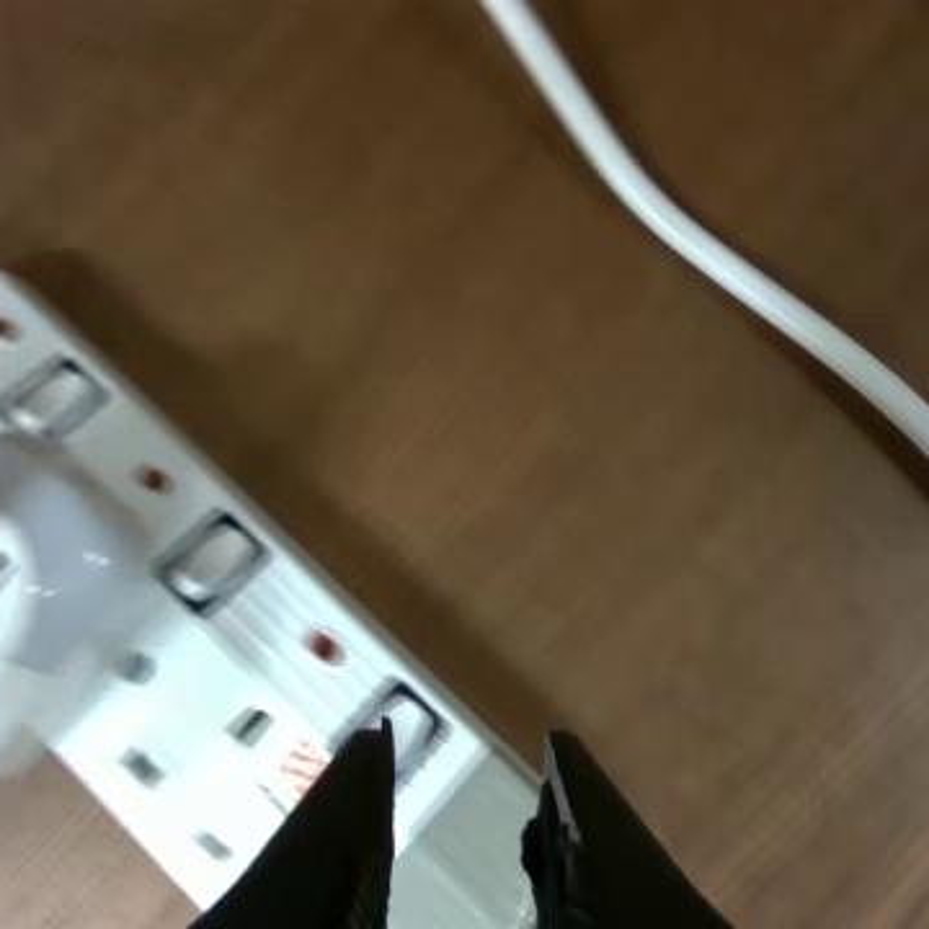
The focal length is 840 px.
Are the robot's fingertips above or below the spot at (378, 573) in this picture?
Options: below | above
below
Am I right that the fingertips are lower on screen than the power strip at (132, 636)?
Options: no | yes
yes
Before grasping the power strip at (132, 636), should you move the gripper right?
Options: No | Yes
No
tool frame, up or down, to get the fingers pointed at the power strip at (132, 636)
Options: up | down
down
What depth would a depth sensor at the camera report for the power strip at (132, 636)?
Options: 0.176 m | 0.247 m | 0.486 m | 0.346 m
0.176 m
